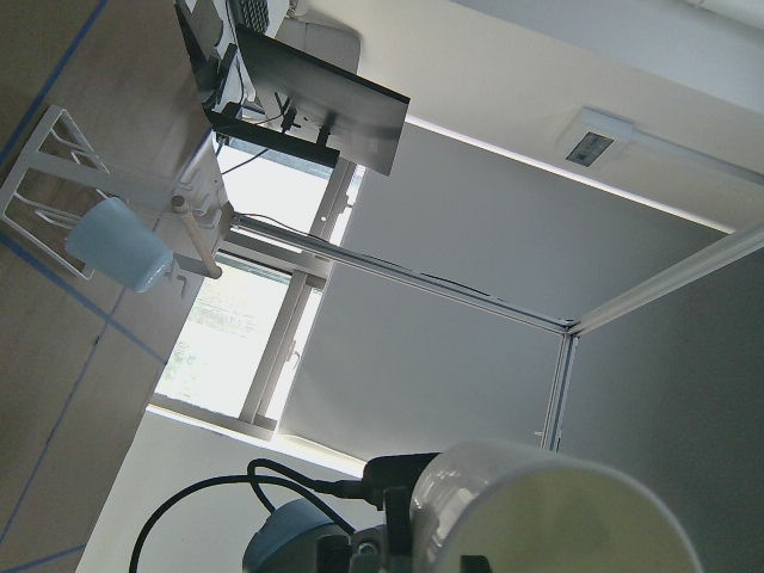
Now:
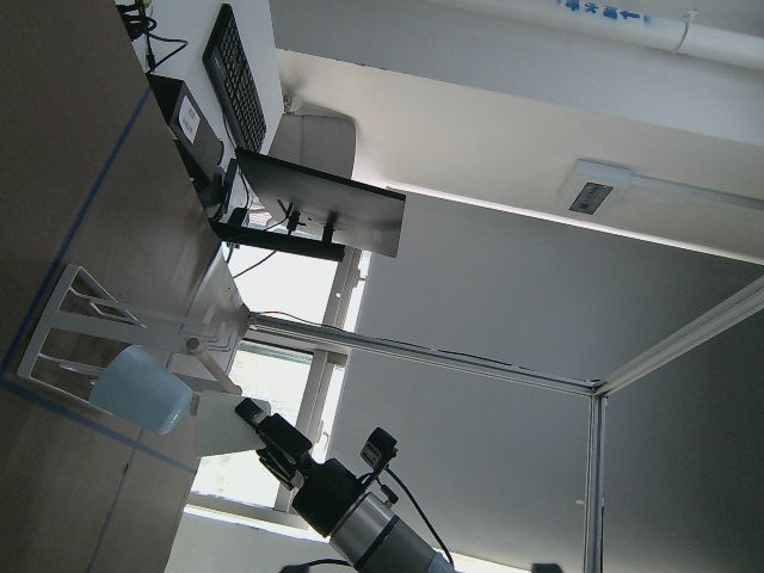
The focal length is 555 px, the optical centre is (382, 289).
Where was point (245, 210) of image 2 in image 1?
[238, 106]
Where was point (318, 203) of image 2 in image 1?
[317, 99]
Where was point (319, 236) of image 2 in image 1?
[313, 139]
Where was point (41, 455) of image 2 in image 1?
[10, 303]
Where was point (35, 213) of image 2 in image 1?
[20, 36]
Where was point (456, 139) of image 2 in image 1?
[463, 69]
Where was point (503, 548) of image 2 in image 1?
hidden
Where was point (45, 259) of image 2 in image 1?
[28, 92]
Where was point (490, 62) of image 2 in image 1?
out of view
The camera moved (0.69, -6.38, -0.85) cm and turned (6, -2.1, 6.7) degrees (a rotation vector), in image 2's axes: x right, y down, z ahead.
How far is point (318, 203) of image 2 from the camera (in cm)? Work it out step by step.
Match in image 1: (317, 99)
Lens distortion: small
Corrected for the turn = (317, 99) rotated by (-6, 2.1, -6.7) degrees = (321, 170)
Parallax in y = 170 - 203 = -33 px
Pixels from centre = 170 - 289 = -119 px
Depth = (focal length * move down - pixels from centre * move ahead) / parallax = (555 * (-6.38) - (-119) * (-0.85)) / (-33) = (-3540.9 - 101.15) / (-33) = -3642.05 / (-33) = 110.4 cm
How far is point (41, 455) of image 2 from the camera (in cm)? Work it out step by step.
Match in image 1: (10, 303)
Lens distortion: small
Corrected for the turn = (10, 303) rotated by (-6, 2.1, -6.7) degrees = (42, 402)
Parallax in y = 402 - 455 = -53 px
Pixels from centre = 402 - 289 = 113 px
Depth = (focal length * move down - pixels from centre * move ahead) / parallax = (555 * (-6.38) - 113 * (-0.85)) / (-53) = (-3540.9 - (-96.05)) / (-53) = -3444.85 / (-53) = 65.0 cm
